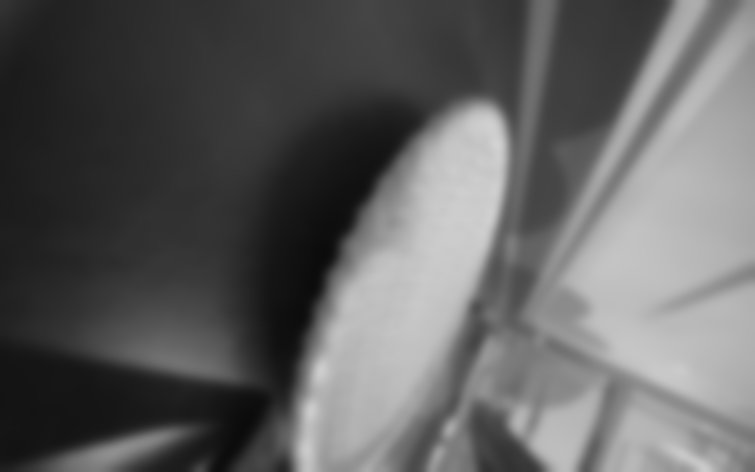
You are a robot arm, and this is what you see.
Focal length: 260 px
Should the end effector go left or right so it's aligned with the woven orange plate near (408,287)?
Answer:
right
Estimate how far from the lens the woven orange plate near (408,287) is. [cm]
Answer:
12.9 centimetres
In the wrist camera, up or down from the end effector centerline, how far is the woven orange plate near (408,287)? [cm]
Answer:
up by 1.6 centimetres
